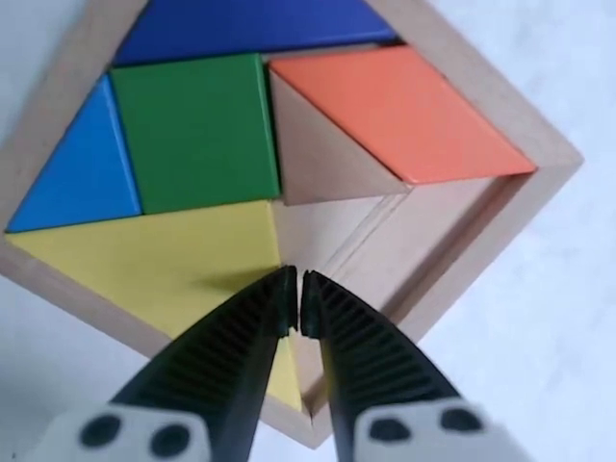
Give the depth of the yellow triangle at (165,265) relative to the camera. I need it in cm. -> 12.3 centimetres
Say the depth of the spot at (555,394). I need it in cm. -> 15.5 centimetres
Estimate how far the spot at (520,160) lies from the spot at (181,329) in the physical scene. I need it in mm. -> 109 millimetres
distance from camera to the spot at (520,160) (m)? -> 0.120 metres
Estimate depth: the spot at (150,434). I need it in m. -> 0.071 metres
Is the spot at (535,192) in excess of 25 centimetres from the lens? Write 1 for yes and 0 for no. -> 0
